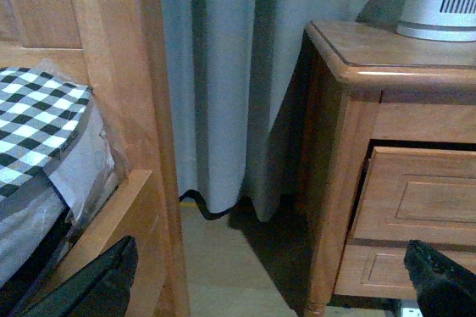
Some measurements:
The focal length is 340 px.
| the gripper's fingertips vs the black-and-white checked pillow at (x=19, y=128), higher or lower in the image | lower |
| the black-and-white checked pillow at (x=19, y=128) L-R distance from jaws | left by 17cm |
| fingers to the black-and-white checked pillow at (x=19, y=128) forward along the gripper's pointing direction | 15cm |
